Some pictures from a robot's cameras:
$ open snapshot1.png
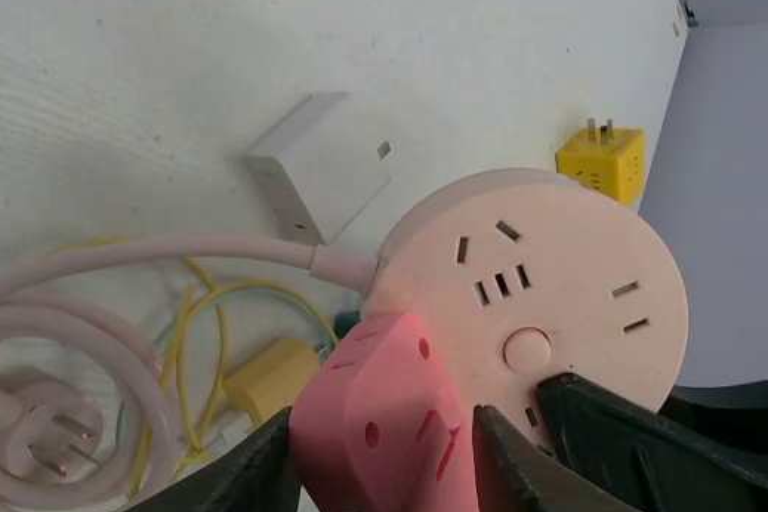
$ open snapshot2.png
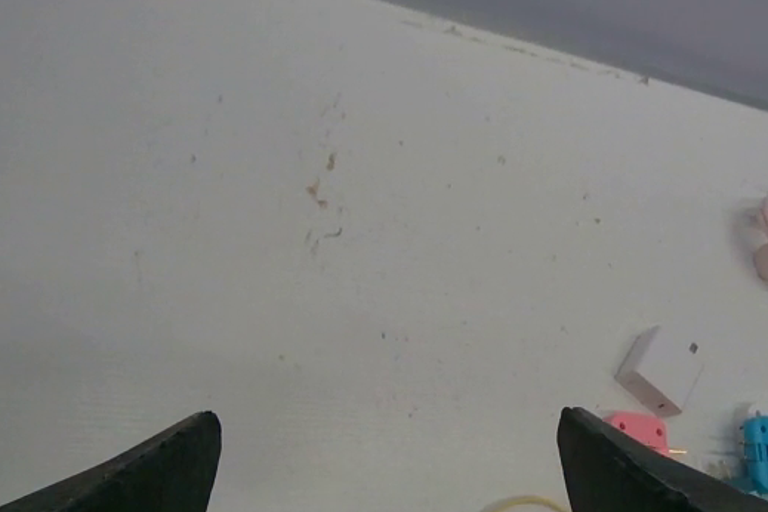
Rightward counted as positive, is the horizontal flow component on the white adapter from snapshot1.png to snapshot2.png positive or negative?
positive
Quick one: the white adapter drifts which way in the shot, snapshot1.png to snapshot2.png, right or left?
right
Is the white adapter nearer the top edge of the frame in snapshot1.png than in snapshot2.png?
yes
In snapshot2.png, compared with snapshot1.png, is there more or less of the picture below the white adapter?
less
